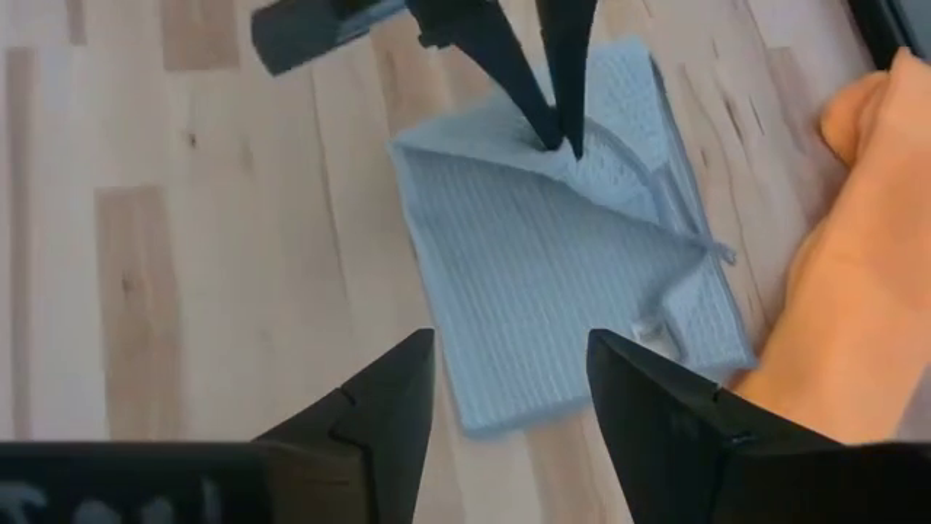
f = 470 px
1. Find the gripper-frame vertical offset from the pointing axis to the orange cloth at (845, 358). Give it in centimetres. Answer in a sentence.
It's 9.8 cm down in the gripper's frame.
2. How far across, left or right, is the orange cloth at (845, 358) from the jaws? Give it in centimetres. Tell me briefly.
Approximately 21.9 cm right.
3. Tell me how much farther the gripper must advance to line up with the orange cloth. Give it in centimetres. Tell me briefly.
Something like 15.1 cm.
